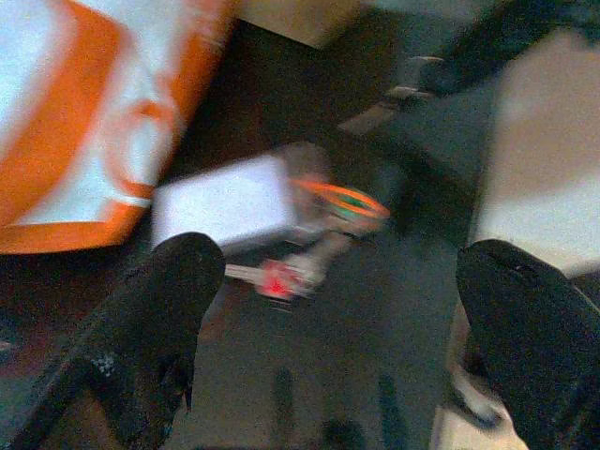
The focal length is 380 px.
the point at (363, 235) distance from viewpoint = 22.0 cm
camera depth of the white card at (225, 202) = 22.8 cm
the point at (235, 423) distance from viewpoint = 18.4 cm
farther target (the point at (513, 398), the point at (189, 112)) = the point at (189, 112)
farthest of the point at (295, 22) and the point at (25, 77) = the point at (295, 22)
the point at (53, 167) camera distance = 17.7 cm
